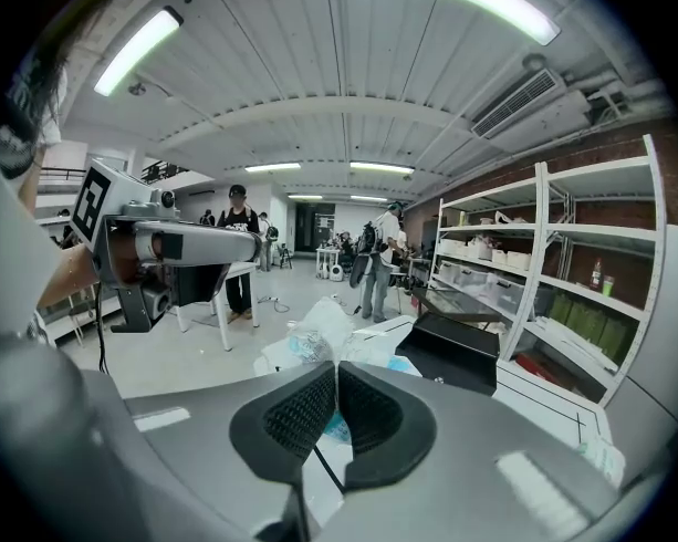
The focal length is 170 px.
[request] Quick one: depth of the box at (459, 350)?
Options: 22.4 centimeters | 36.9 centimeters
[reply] 36.9 centimeters
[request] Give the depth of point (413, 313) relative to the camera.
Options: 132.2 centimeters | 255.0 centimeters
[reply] 255.0 centimeters
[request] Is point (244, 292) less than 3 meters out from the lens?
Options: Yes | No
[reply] Yes
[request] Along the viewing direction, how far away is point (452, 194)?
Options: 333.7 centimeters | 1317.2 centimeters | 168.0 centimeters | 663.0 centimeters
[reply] 333.7 centimeters
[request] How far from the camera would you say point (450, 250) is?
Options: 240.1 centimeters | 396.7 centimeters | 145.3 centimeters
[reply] 240.1 centimeters
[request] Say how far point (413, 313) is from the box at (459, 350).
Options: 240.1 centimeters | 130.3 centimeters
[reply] 240.1 centimeters
